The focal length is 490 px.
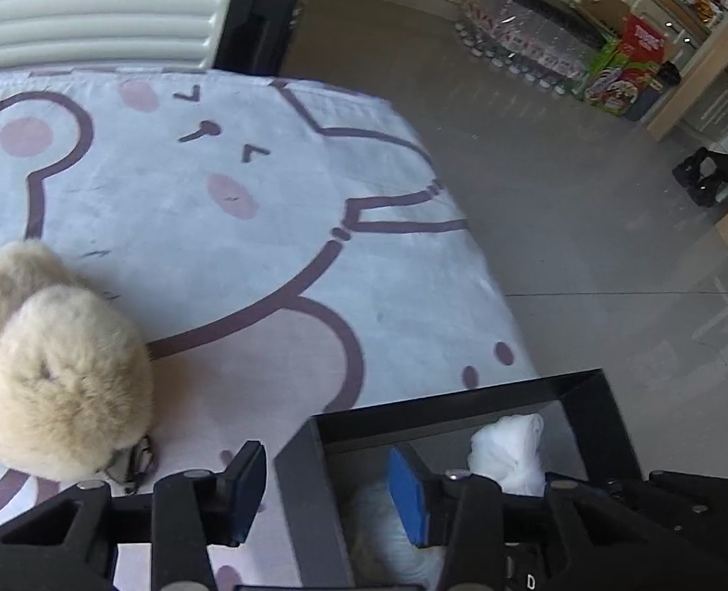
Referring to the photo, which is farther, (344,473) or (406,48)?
(406,48)

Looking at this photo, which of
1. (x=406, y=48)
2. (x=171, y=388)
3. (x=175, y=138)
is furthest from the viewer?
(x=406, y=48)

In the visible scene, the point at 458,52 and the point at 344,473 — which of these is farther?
the point at 458,52

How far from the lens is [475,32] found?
3.844 ft

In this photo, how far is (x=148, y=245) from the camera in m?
0.279

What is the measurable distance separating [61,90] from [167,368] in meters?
0.266

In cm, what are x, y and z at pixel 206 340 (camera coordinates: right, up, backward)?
(-8.7, -2.4, -25.9)

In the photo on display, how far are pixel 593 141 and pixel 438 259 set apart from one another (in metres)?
1.129

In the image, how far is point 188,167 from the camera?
32.7 cm

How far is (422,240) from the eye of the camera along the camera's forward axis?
0.376m

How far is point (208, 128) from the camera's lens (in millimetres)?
359

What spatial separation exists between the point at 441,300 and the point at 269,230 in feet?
0.428

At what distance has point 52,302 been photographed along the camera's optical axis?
0.164 meters

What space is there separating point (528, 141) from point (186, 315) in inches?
38.06

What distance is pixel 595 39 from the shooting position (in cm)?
113.4

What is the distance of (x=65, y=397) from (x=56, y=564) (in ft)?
0.377

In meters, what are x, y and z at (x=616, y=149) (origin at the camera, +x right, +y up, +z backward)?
(0.770, 0.459, -1.297)

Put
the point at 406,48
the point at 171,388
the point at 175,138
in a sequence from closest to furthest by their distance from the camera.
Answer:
the point at 171,388 < the point at 175,138 < the point at 406,48

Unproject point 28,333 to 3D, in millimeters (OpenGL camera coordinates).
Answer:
(-125, -12, -151)

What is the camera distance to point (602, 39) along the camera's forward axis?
3.775 ft

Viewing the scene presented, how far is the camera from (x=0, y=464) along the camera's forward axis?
175mm

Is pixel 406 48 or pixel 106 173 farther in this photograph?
pixel 406 48

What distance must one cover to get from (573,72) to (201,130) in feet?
4.183
